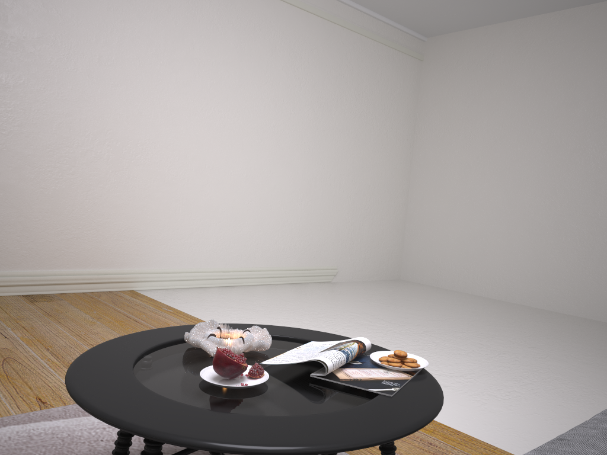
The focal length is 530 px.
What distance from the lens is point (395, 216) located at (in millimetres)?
6871

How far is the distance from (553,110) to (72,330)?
5.07m

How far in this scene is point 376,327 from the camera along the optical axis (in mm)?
4007

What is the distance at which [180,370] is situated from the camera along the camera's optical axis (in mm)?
1320

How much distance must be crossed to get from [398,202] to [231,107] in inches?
108

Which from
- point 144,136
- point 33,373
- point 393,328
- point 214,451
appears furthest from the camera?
point 144,136

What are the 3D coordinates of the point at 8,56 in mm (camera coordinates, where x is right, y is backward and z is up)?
(-2256, -3748, 1225)

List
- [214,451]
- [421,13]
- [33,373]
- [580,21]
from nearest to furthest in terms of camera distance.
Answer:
1. [214,451]
2. [33,373]
3. [580,21]
4. [421,13]

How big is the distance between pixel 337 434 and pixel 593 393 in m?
2.43

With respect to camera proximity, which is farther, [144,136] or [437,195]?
[437,195]

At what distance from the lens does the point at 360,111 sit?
6.24m

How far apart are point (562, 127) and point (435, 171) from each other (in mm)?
1628

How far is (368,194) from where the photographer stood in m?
6.48

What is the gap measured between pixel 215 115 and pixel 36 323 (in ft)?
8.17

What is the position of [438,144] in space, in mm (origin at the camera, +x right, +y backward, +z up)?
(1461, -6705, 1071)

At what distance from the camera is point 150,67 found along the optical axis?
4.46 meters

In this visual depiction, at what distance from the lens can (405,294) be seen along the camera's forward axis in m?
5.77

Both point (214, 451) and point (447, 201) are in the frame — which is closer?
point (214, 451)

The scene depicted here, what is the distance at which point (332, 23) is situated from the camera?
581cm

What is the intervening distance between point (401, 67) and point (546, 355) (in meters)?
4.24

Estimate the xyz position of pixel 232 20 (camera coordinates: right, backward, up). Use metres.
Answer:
(-0.87, -4.95, 1.96)

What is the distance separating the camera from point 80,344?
2874mm

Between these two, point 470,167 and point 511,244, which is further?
point 470,167
